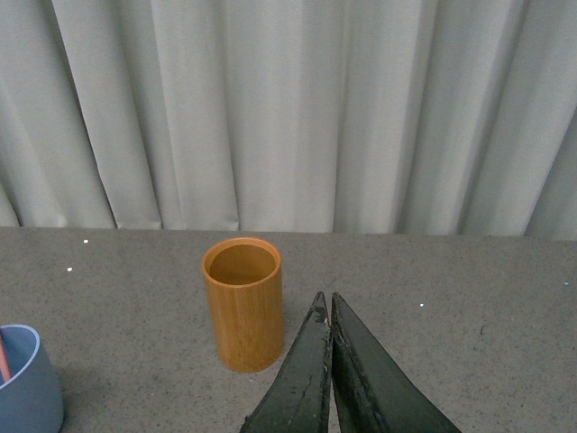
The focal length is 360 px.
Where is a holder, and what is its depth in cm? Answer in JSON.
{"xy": [242, 304], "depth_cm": 34.5}
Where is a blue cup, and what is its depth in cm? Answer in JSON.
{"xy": [28, 382], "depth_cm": 29.5}
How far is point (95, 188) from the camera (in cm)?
61.1
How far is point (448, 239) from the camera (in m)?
0.629
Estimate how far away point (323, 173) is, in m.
0.593
